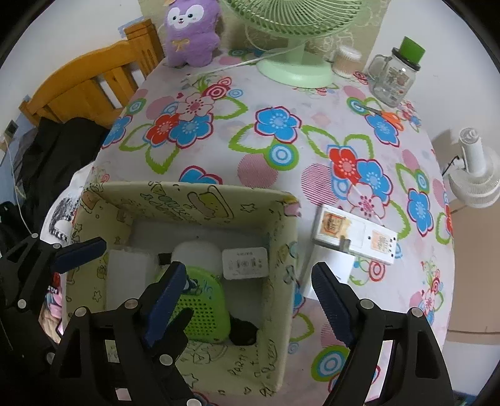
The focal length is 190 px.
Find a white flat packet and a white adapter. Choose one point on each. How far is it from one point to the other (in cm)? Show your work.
White flat packet: pixel (353, 237), depth ~ 20.2 cm
White adapter: pixel (245, 264), depth ~ 16.3 cm
Gap across the image ~ 12.7 cm
Depth gap = 20.2 - 16.3 = 3.9 cm
Total distance = sqrt(gap across the image**2 + depth gap**2) = sqrt(12.7**2 + 3.9**2) = 13.3 cm
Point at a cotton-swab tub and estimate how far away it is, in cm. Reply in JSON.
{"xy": [345, 62], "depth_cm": 29.9}
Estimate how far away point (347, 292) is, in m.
0.081
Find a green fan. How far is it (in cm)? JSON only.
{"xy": [293, 68], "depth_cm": 30.4}
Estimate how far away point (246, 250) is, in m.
0.167
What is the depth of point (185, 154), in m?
0.260
